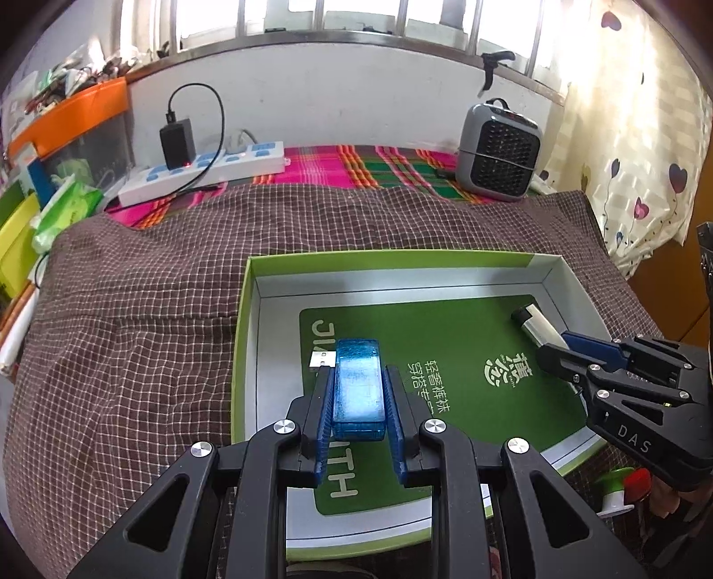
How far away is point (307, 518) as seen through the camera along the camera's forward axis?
94 millimetres

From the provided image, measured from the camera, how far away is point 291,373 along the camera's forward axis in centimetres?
14.1

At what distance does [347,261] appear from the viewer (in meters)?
0.157

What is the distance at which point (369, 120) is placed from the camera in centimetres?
41.6

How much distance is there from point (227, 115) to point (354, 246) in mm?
410

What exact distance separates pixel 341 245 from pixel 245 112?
15.23 inches

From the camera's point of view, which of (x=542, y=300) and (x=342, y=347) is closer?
(x=342, y=347)

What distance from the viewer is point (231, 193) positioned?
0.232 metres

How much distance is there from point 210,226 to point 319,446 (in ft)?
0.681

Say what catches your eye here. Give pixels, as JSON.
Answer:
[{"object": "barred window", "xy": [356, 17]}, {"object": "curtain", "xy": [645, 147]}]

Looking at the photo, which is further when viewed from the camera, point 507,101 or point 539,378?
point 507,101

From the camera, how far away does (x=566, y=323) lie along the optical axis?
0.592ft

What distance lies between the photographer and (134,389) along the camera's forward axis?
11.9 cm

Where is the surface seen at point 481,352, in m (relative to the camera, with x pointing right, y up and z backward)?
(0.080, -0.032, -0.159)

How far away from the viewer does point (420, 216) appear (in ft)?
0.778

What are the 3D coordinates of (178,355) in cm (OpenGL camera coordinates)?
(-11.0, -3.3, -14.3)

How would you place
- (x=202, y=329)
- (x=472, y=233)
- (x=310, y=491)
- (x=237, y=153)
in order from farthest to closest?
(x=237, y=153) > (x=472, y=233) > (x=202, y=329) > (x=310, y=491)

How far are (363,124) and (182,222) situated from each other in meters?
0.370
